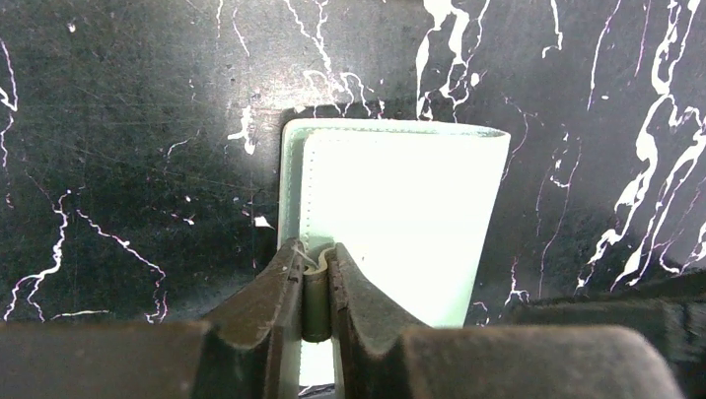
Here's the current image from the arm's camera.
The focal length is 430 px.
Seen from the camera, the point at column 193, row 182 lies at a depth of 14cm.
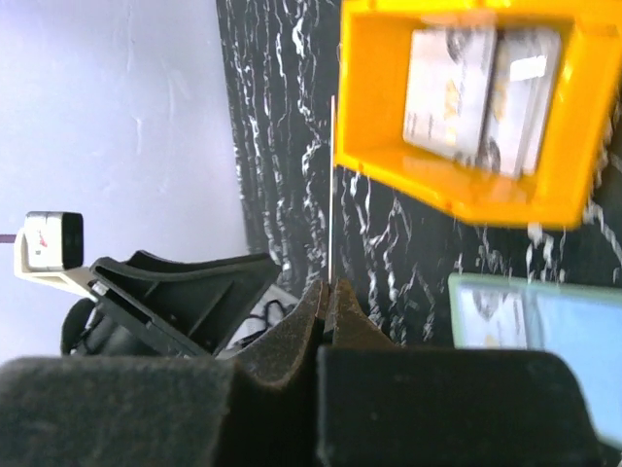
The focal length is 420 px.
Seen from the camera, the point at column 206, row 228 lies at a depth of 82cm.
